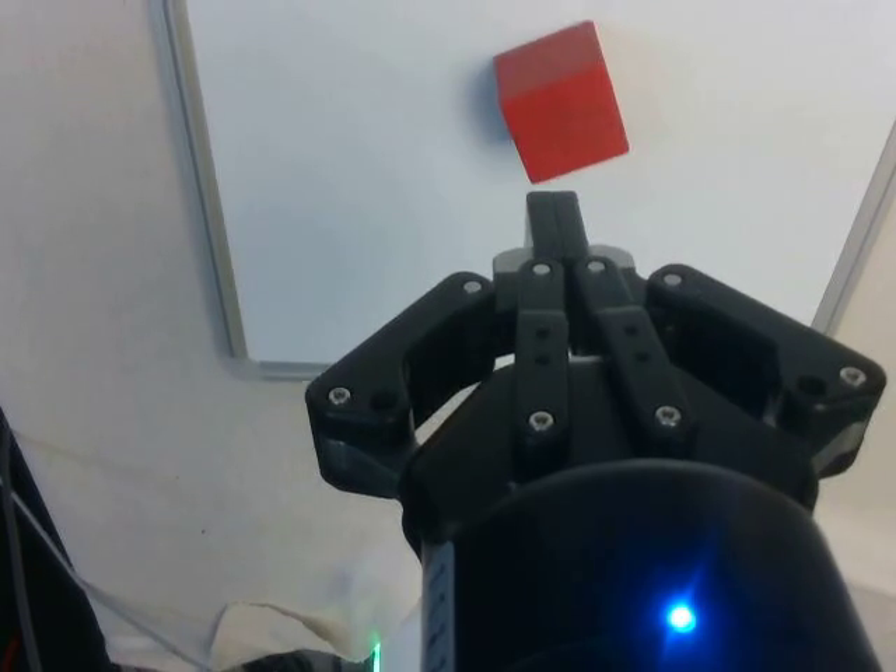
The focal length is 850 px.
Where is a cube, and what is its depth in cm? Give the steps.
Location: (560, 101)
Endpoints: (538, 40), (581, 168)
Size in pixels = √((581 − 538)² + (168 − 40)²) = 135 px
True size ≈ 6.6 cm
Depth = focal length × true size ÷ size in pixels = 850 × 6.6 ÷ 135 = 41.6 cm
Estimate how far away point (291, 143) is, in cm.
46.0
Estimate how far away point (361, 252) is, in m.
0.510
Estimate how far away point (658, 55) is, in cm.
42.5
